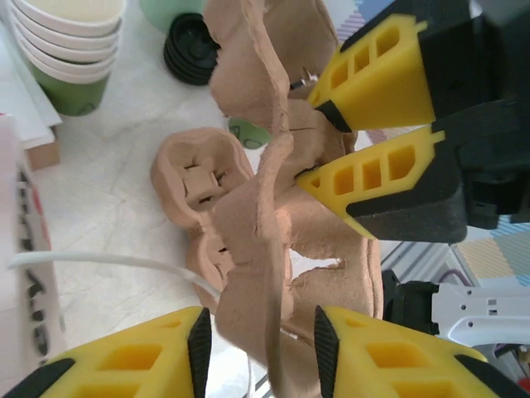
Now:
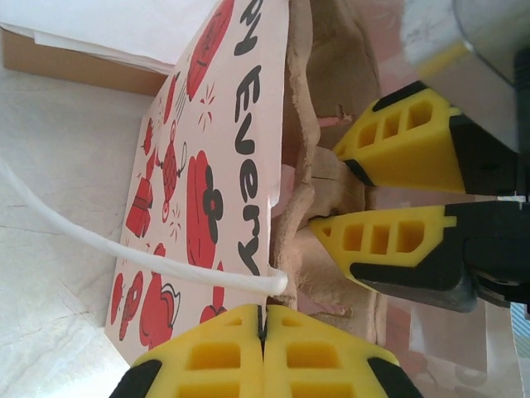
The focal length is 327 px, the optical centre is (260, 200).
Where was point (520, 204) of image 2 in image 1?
moved
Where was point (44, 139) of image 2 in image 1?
out of view
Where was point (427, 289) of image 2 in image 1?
on the gripper
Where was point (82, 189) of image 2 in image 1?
out of view
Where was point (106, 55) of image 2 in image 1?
out of view
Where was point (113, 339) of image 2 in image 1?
out of view
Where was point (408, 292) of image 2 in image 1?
on the gripper
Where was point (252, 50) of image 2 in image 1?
out of view
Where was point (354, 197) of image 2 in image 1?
moved
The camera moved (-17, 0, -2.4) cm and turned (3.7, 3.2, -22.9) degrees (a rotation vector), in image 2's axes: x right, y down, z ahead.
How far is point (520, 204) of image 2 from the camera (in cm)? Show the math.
Same point in image 1: it moved, so can't triangulate
Estimated depth: about 8.2 cm
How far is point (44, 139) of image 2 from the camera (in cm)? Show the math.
Same point in image 1: out of view, so can't triangulate
Estimated depth: about 27.7 cm
